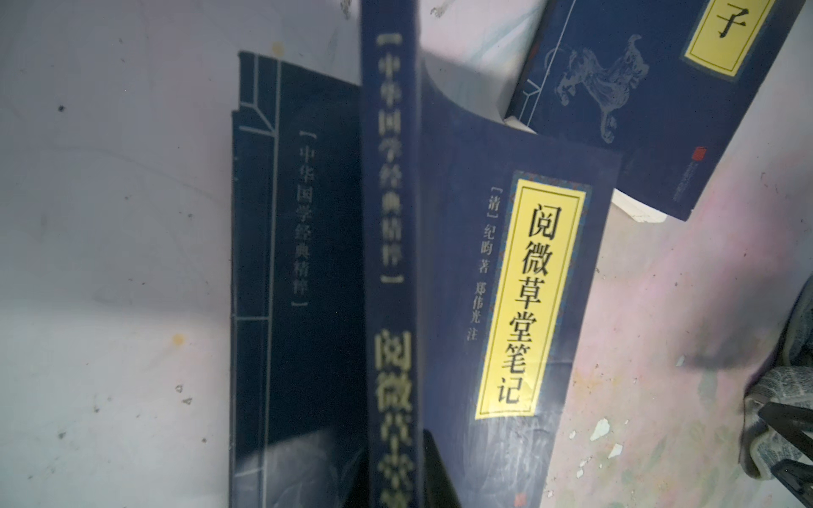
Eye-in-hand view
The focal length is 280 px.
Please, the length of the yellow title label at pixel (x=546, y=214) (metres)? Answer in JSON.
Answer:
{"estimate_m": 0.088}
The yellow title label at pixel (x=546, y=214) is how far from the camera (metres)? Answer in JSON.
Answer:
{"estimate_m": 0.109}
